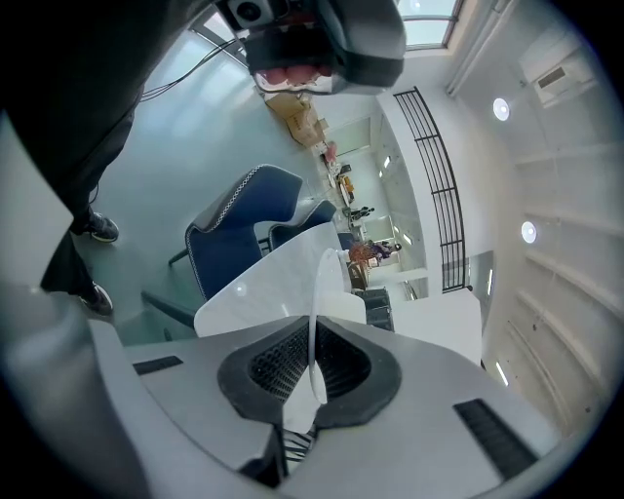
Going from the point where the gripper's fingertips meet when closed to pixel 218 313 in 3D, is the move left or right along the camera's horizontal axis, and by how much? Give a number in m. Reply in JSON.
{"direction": "left", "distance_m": 0.174}

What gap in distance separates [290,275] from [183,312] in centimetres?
34.1

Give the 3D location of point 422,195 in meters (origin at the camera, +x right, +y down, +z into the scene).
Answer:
(2.878, -1.335, 3.284)

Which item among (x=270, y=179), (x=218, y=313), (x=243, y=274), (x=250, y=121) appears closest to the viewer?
(x=218, y=313)

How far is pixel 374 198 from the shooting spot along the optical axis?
5.74 meters

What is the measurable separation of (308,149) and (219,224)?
165.67 inches

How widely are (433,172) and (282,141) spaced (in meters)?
3.80

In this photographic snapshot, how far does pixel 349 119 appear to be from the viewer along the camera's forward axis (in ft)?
12.78

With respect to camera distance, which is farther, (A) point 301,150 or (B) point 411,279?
(B) point 411,279

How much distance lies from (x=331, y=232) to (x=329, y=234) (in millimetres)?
85

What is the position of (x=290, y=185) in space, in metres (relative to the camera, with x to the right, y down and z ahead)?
(-0.085, -0.216, 0.506)

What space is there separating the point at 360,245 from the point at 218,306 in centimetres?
94.8

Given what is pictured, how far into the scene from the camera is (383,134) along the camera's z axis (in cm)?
374.3

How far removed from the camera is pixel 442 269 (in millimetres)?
3510

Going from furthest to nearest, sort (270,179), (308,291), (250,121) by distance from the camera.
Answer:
1. (250,121)
2. (308,291)
3. (270,179)

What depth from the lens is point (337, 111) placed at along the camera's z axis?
3475 mm

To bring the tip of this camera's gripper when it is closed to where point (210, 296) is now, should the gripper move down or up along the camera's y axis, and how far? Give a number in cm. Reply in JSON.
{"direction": "down", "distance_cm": 13.9}

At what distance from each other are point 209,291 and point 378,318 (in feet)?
11.39

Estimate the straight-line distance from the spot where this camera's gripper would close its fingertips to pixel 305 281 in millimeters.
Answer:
466

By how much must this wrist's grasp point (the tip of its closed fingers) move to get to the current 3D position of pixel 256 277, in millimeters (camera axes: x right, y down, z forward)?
(-135, 26, 244)

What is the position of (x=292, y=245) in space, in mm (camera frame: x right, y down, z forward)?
(-77, -3, 539)

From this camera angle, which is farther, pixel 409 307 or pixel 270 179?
pixel 409 307

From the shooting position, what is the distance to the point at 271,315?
0.36 meters

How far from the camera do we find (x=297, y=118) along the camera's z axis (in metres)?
2.50

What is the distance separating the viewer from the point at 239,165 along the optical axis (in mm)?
1301

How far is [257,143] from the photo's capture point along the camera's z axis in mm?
1643

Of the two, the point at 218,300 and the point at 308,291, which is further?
the point at 308,291
